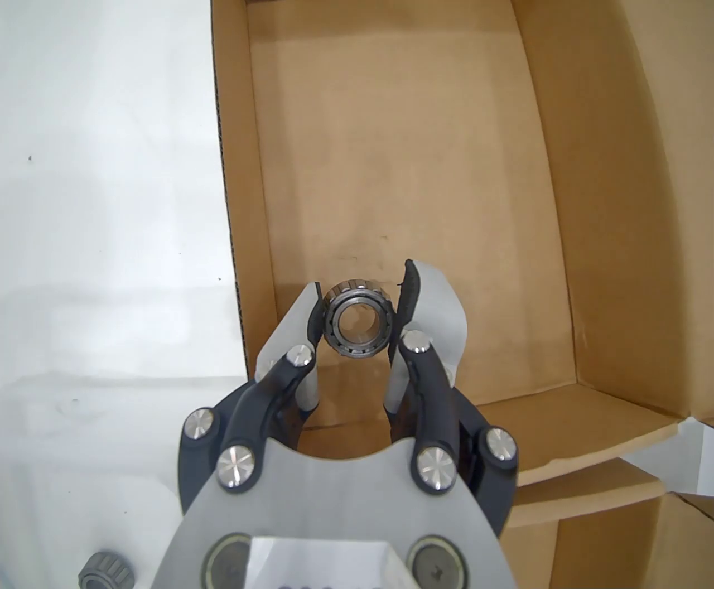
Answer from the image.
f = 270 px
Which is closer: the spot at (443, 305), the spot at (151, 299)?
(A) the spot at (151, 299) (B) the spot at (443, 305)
B

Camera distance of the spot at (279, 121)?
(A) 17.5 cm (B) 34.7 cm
A

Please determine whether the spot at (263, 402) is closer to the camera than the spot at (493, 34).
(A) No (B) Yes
B

